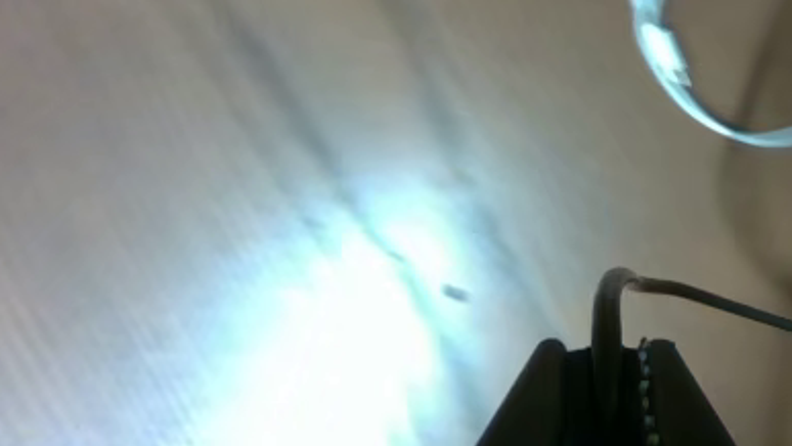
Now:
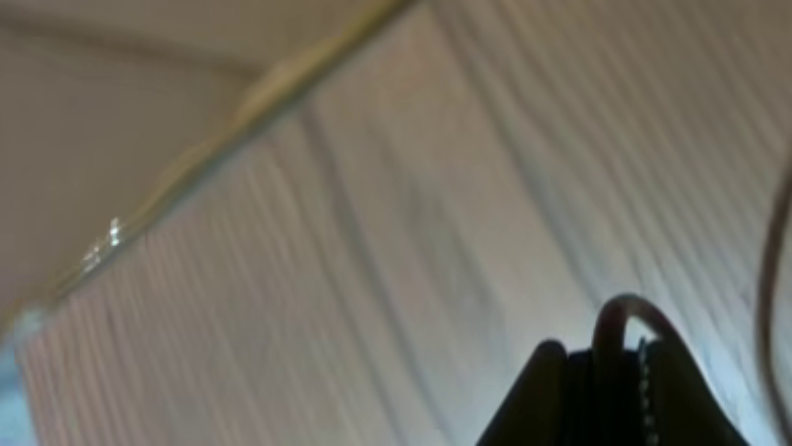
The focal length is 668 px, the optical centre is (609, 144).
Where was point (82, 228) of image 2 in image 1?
out of view
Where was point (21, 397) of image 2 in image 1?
out of view
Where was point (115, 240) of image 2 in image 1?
out of view
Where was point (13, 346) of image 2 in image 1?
out of view
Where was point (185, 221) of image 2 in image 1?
out of view
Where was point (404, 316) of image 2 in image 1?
out of view
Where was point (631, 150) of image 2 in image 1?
out of view
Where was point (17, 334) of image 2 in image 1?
out of view
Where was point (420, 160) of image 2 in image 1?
out of view
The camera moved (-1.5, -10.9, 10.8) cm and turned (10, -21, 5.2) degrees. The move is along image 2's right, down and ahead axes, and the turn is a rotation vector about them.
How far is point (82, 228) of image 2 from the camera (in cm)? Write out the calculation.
Match in image 1: out of view, so can't triangulate
Depth ≈ 26.6 cm
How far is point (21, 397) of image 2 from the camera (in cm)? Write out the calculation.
Match in image 1: out of view, so can't triangulate
Depth ≈ 29.3 cm
